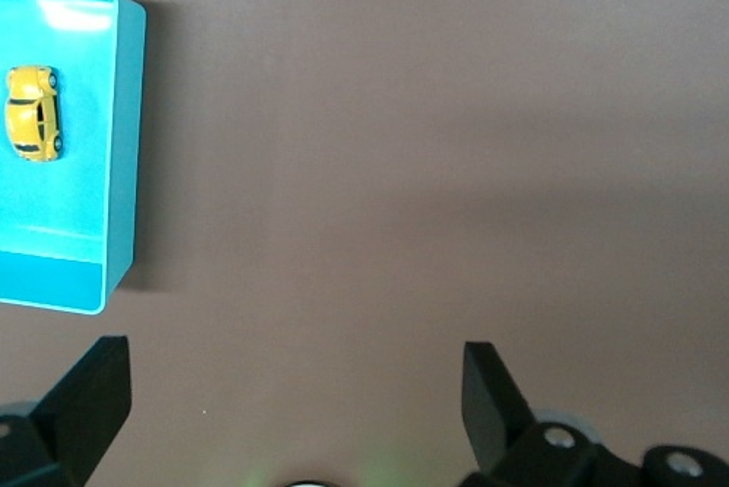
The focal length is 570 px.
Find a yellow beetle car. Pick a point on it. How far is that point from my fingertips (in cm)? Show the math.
Where the fingertips would meet: pixel (297, 374), depth ~ 16.4 cm
Yellow beetle car: pixel (31, 113), depth ~ 59.4 cm
Ahead = object depth - fingertip depth = 59.4 - 16.4 = 43.0 cm
Right of the fingertips ~ -30.8 cm
Down from the fingertips ~ -11.1 cm
Distance = sqrt(ahead**2 + right**2 + down**2) = sqrt(43.0**2 + (-30.8)**2 + (-11.1)**2) = 54.0 cm
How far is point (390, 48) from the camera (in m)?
0.607
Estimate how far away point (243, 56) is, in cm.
61.3
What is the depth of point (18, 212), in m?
0.657
